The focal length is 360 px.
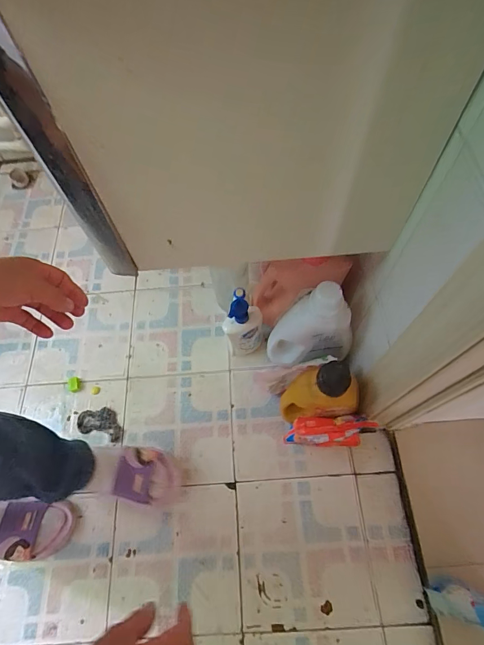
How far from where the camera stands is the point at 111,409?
2.682ft

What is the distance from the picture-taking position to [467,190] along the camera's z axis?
1.310 ft

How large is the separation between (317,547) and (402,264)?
543 millimetres

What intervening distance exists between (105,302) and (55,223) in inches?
13.14

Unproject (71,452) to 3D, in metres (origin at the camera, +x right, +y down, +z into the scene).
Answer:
(-0.281, 0.214, 0.597)

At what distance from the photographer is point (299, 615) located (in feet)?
2.095

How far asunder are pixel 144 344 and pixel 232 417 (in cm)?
27.7

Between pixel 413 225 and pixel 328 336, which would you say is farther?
pixel 328 336

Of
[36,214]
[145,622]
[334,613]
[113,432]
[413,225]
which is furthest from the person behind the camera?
[36,214]

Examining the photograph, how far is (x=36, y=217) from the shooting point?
1.081 metres

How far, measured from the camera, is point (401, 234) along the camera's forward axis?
52.6cm

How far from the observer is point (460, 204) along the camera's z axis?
418 millimetres

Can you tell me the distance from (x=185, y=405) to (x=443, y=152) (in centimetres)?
66.8

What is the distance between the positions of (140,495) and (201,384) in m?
0.263

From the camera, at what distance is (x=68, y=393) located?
843mm

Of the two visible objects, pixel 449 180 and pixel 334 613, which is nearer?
pixel 449 180

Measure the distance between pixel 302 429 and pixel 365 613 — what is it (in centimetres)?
33.4

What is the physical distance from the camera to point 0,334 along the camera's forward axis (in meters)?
0.920

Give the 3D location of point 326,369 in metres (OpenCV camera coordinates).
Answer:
(0.144, 0.080, 0.616)

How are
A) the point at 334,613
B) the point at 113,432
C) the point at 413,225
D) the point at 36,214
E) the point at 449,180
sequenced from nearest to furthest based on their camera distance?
the point at 449,180 < the point at 413,225 < the point at 334,613 < the point at 113,432 < the point at 36,214

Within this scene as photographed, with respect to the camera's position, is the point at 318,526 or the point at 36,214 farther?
the point at 36,214

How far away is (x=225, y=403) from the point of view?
821 mm

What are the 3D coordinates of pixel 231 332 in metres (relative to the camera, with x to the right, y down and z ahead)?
(-0.023, 0.022, 0.751)
